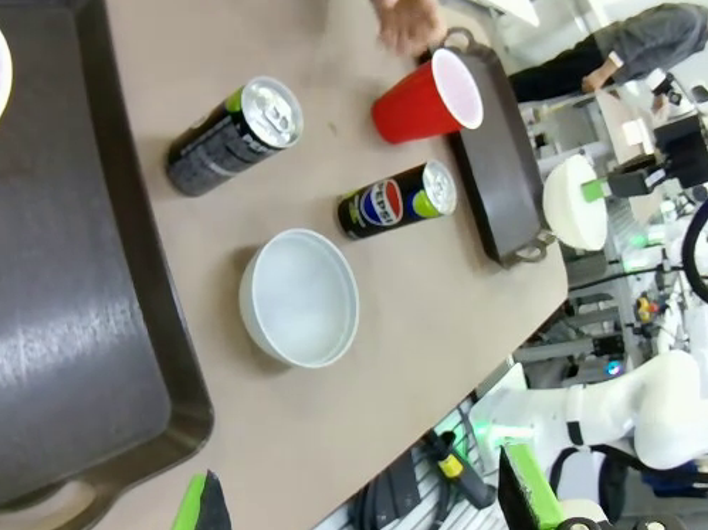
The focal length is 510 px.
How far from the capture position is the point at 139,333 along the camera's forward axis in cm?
36.2

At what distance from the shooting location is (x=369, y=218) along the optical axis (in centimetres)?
49.6

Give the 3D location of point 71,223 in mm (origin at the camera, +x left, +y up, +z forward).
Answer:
(203, 31, 333)

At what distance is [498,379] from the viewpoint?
951 mm

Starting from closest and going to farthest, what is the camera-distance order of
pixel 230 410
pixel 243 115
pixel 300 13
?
pixel 243 115
pixel 230 410
pixel 300 13

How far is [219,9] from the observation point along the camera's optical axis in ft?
1.582

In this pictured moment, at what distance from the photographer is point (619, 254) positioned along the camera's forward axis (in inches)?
78.28

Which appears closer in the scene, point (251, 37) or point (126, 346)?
point (126, 346)

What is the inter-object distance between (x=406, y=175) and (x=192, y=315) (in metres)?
0.227

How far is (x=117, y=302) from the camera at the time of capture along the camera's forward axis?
0.352 metres

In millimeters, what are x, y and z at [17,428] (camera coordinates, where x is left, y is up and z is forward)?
(216, -105, 271)

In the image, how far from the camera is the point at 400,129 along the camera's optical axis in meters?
0.602

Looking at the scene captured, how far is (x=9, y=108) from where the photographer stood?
0.980ft

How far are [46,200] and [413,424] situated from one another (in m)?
0.439

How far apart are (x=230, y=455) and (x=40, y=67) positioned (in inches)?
13.72

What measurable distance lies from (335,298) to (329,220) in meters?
0.096

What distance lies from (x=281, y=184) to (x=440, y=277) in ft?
0.854

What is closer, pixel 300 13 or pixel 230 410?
pixel 230 410

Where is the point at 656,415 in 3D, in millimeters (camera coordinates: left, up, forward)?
(-481, -234, 694)

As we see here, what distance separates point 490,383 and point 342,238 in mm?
535

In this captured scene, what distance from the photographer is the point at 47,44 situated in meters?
0.329

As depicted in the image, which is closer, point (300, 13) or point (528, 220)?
point (300, 13)

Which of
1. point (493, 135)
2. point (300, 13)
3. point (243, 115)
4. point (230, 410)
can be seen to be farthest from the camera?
point (493, 135)
